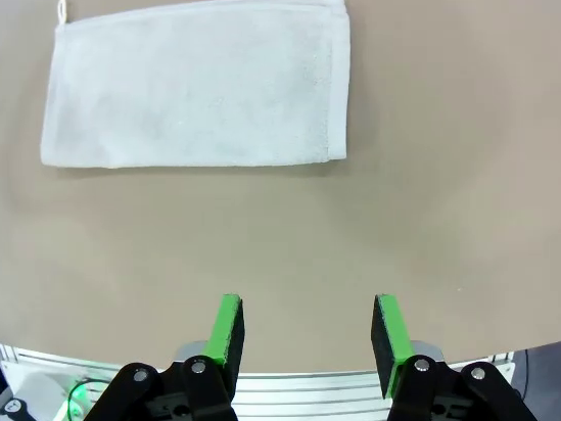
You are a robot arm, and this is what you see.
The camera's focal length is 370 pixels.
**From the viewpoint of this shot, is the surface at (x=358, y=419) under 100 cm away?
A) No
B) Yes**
B)

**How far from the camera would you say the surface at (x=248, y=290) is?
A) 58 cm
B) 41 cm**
B)

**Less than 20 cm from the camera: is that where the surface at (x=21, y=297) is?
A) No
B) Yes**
A)

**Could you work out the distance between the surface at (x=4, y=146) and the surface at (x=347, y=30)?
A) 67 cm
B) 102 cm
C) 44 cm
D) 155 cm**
C)

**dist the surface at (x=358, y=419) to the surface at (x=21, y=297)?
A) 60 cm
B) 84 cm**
A)

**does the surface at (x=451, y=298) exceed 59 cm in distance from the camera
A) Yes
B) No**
B)

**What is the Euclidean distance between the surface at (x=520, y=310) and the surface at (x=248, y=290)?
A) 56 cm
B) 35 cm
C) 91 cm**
B)

